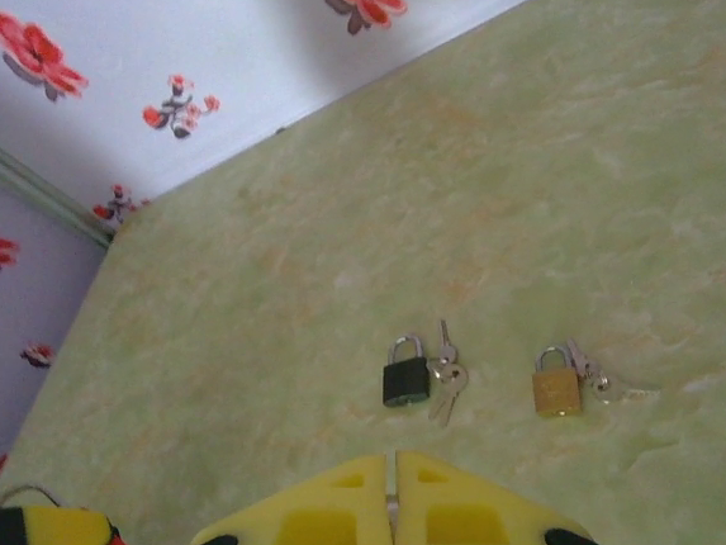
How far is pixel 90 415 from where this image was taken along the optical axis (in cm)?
54.4

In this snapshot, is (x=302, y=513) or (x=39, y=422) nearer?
(x=302, y=513)

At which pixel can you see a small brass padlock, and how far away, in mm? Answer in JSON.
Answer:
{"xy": [554, 389], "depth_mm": 271}

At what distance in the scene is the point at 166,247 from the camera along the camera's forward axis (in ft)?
2.231

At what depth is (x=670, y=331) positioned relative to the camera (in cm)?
26.3

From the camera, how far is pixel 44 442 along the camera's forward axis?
1.852ft

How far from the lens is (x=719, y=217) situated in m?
0.284

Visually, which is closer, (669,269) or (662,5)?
(669,269)

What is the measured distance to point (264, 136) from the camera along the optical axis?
704 mm

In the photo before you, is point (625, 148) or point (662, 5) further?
point (662, 5)

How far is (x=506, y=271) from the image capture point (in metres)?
0.347

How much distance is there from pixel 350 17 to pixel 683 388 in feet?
1.667

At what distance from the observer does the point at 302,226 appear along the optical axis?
0.525 m

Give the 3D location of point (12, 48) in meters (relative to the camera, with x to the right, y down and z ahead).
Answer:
(-0.435, -0.277, 0.630)

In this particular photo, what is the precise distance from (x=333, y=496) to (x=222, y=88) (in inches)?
26.12

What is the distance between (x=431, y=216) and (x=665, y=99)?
0.194 metres

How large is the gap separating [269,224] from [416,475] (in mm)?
505

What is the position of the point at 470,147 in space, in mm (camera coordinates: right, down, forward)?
(98, -113, 446)

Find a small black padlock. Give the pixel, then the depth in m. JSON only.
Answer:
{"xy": [403, 382], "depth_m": 0.327}
